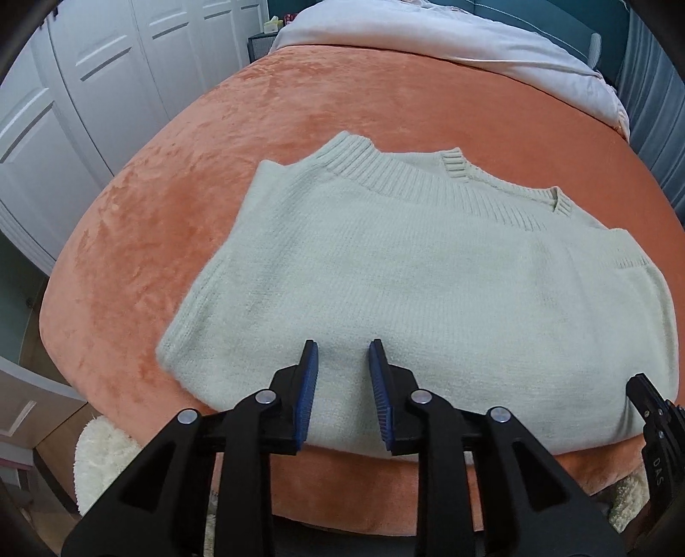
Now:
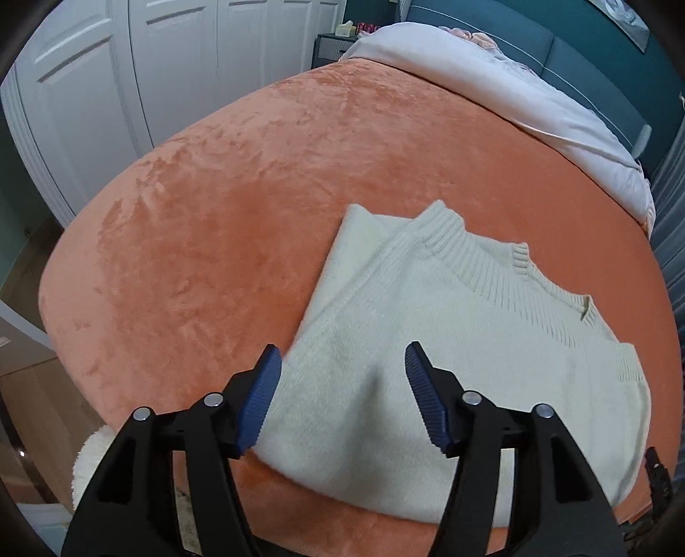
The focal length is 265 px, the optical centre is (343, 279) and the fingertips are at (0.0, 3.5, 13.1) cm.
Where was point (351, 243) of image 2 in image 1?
[256, 189]
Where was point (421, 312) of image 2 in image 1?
[324, 226]
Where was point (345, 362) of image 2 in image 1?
[237, 278]
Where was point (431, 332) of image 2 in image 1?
[340, 241]
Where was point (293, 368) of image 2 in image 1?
[198, 295]
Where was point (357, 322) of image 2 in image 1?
[248, 244]
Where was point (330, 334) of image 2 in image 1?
[227, 260]
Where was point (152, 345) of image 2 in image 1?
[116, 325]
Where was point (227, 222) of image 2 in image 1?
[166, 213]
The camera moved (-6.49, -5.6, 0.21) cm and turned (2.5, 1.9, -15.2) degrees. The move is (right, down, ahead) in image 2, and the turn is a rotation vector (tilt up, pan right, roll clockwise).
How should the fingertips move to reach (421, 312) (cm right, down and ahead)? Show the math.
Match in image 1: (324, 226)
Lens distortion: small
Corrected for the turn = (324, 226) rotated by (-2.5, -1.9, 15.2) degrees = (328, 233)
Shift in x = 328 − 421 = -93 px
Pixels from centre = 328 − 343 = -15 px
Depth = (focal length × move right − pixels from centre × move ahead) / shift = (265 × (-6.49) − (-15) × 0.21) / (-93) = (-1719.85 − (-3.15)) / (-93) = -1716.7 / (-93) = 18.5 cm
Right of the camera ≈ 5.7 cm
Down from the camera ≈ 2.4 cm
From the fingertips = (right, down, depth) − fingertips = (5.7, 2.4, 18.5) − (0.0, 3.5, 13.1) = (5.7, -1.1, 5.4) cm
Between the fingers? no
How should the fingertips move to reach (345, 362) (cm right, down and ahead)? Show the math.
Match in image 1: (237, 278)
Lens distortion: small
Corrected for the turn = (237, 278) rotated by (-2.5, -1.9, 15.2) degrees = (229, 260)
Shift in x = 229 − 345 = -116 px
Pixels from centre = 229 − 343 = -114 px
Depth = (focal length × move right − pixels from centre × move ahead) / shift = (265 × (-6.49) − (-114) × 0.21) / (-116) = (-1719.85 − (-23.94)) / (-116) = -1695.91 / (-116) = 14.6 cm
Right of the camera = (x − centre x) × depth / focal length = (345 − 343) × 14.6 / 265 = 0.1 cm
Down from the camera = (y − centre y) × depth / focal length = (362 − 279) × 14.6 / 265 = 4.6 cm
From the fingertips = (right, down, depth) − fingertips = (0.1, 4.6, 14.6) − (0.0, 3.5, 13.1) = (0.1, 1.1, 1.5) cm
Between the fingers? maybe
